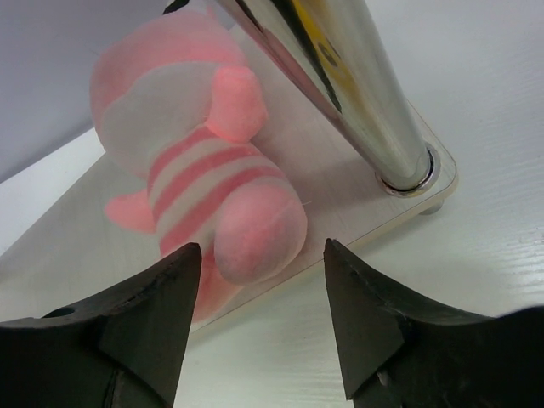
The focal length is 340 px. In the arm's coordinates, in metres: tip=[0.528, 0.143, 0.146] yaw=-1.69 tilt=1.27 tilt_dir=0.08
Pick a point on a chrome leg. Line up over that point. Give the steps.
Chrome leg: at (365, 94)
Going straight down, the gripper lands at: (261, 249)
Error right in the picture ~ 0.064 m
Error up in the picture ~ 0.030 m
Picture right, in the arm's axes = (cos(yaw), sin(yaw)) = (cos(-1.69), sin(-1.69)) = (-0.119, -0.993)
Picture up, in the arm's axes = (-sin(yaw), cos(yaw)) = (0.993, -0.119)
Move = error right * picture right + error up * picture up = 0.064 * (-0.119, -0.993) + 0.030 * (0.993, -0.119) = (0.022, -0.067) m
New position = tip + move = (0.528, 0.143) + (0.022, -0.067) = (0.550, 0.076) m
Length of the move = sqrt(0.022**2 + (-0.067)**2) = 0.071 m
Lined up to begin with (within 0.02 m)? 0.071 >= 0.02, so no
